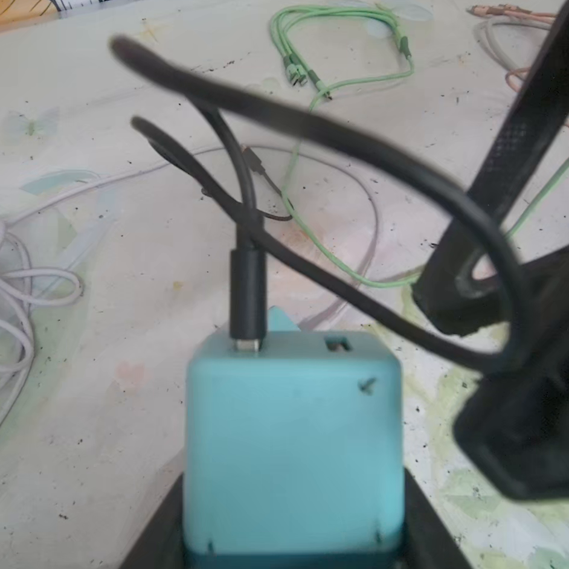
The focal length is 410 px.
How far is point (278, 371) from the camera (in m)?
0.072
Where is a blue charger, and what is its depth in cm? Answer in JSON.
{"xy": [294, 476], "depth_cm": 7.2}
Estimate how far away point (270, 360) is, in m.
0.074
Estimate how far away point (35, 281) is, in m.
0.266
